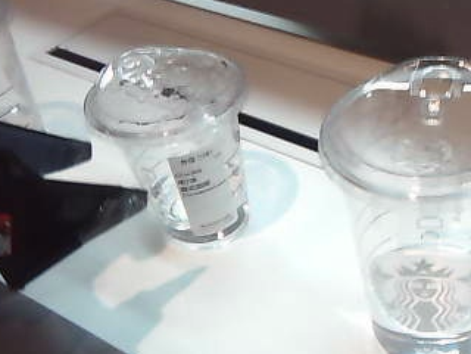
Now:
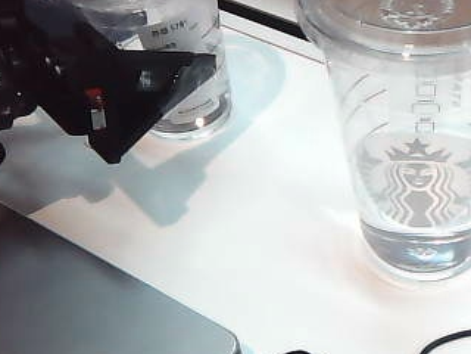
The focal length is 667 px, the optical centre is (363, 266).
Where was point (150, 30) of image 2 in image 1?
[180, 159]
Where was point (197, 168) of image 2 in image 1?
[218, 274]
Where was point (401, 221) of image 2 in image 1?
[409, 327]
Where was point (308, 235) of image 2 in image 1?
[323, 334]
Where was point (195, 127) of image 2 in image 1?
[214, 238]
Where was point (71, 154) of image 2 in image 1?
[105, 258]
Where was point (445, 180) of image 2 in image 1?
[448, 292]
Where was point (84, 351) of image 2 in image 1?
out of view
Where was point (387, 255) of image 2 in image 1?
out of view
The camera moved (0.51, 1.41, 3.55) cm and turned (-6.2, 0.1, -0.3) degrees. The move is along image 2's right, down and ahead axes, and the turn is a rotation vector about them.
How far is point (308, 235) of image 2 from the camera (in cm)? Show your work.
Same point in image 1: (323, 334)
Lens distortion: small
With the camera's turn undone = (323, 334) rotated by (6.2, -0.1, 0.3) degrees = (322, 261)
Disparity in y = 261 - 235 = 26 px
Pixels from centre = 261 - 266 = -5 px
Depth = (focal length · move down - pixels from centre · move ahead) / disparity = (667 · 1.41 - (-5) · 3.55) / 26 = (940.47 - (-17.75)) / 26 = 958.22 / 26 = 36.9 cm
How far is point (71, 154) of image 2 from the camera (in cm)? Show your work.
Same point in image 1: (105, 258)
Lens distortion: small
With the camera's turn undone = (105, 258) rotated by (6.2, -0.1, 0.3) degrees = (102, 184)
Disparity in x = 102 - 71 = 31 px
Pixels from centre = 102 - 363 = -261 px
Depth = (focal length · move right - pixels from centre · move ahead) / disparity = (667 · 0.51 - (-261) · 3.55) / 31 = (340.17 - (-926.55)) / 31 = 1266.72 / 31 = 40.9 cm
